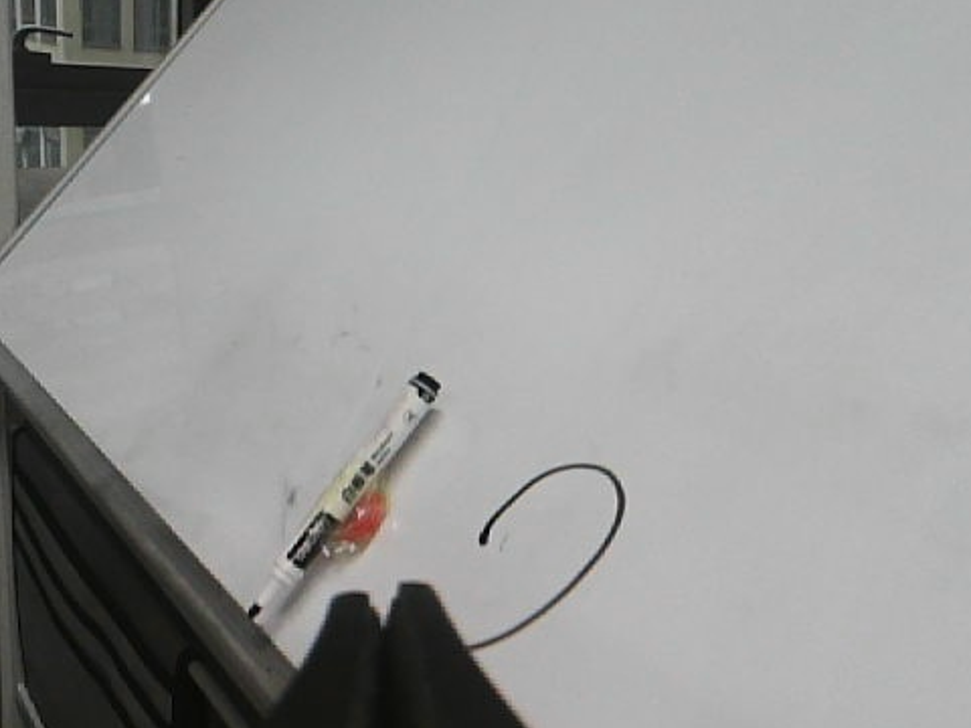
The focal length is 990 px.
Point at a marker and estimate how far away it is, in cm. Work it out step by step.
Position in the image: (411, 411)
Edges: (250, 616), (432, 379)
Span in the image = √((432 − 250)² + (616 − 379)²) = 299 px
Actual span ≈ 13.5 cm
Distance from the camera = focal length × actual span / span in the image = 990 × 13.5 / 299 = 44.7 cm
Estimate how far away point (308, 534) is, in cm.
44.3
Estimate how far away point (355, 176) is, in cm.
62.7
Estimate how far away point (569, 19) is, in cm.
58.0
